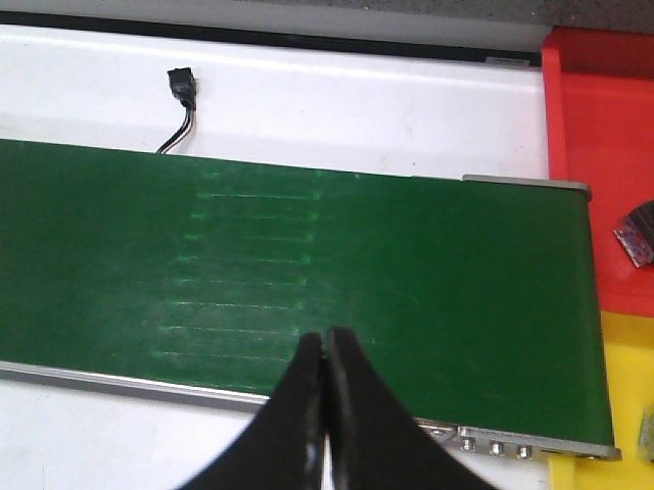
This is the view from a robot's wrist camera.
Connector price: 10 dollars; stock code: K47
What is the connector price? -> 10 dollars
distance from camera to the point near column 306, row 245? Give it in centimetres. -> about 30.7 cm
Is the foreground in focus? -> No, the dark foreground tip is blurry.
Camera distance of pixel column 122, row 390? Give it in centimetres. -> about 29.5 cm
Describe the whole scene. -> A flat green surface with metal edging lies across a white tabletop, and a small black connector on a thin cable sticks out behind it. Part of a red container and part of a yellow one are at the right, each with an object in it. A blurry dark gripper tip points up from the bottom edge.
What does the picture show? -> A long green conveyor-like surface with metal edges sits on a white table, with red and yellow containers to its right and a dark gripper tip in front.
